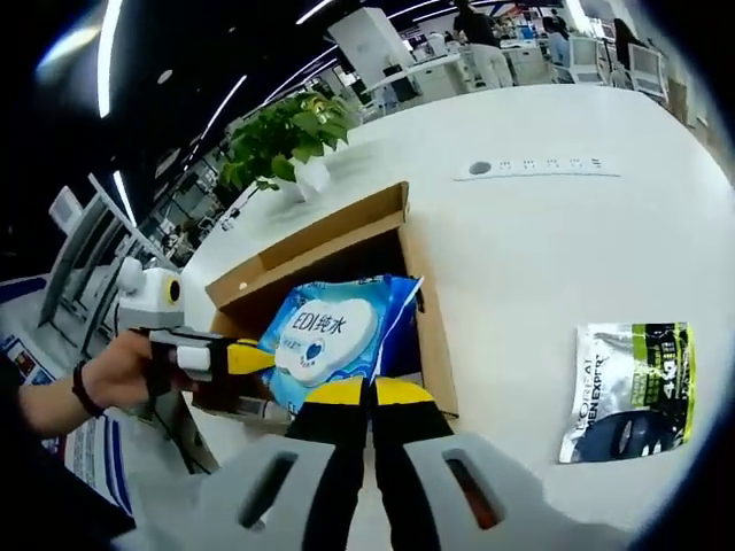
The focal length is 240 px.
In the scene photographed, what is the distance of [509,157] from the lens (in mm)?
325

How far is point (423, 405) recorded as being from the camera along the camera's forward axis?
0.258 feet

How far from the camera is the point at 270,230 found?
25.39 inches

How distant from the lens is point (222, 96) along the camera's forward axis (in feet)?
11.688

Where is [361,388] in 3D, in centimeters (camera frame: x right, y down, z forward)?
(-0.3, 4.9, 9.3)

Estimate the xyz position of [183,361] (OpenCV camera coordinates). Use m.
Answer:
(-0.161, 0.078, 0.154)

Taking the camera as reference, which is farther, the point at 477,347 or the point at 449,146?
the point at 449,146

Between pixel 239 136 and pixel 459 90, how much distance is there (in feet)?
9.608

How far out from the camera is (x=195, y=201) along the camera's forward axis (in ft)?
14.953

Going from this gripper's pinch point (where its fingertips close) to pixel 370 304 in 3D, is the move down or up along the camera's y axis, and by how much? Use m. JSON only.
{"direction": "up", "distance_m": 0.034}

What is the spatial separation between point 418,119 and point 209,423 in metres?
0.932

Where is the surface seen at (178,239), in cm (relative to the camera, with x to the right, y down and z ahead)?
(-410.6, -69.2, 402.9)

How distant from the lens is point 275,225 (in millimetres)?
649

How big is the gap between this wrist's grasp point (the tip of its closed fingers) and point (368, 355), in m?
0.015

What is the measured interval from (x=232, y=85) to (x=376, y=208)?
227.61 inches

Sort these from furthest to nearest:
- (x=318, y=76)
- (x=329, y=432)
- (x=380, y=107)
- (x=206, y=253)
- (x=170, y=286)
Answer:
(x=318, y=76) > (x=380, y=107) > (x=206, y=253) > (x=170, y=286) > (x=329, y=432)

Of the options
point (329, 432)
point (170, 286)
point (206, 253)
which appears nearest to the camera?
point (329, 432)

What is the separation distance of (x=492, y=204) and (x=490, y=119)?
1.081 ft

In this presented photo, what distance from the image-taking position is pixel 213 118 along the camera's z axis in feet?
13.096

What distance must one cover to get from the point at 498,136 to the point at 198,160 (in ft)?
21.056

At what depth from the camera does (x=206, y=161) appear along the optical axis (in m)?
4.490

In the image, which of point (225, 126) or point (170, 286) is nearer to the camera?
point (170, 286)

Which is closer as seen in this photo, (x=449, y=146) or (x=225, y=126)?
(x=449, y=146)

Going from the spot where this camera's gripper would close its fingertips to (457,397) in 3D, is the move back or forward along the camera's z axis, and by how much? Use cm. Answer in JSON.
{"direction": "forward", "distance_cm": 4.7}

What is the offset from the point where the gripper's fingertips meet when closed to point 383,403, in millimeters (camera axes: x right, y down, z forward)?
(-6, -6, -46)

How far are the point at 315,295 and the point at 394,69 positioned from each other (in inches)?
206.39

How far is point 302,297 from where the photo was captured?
199 mm
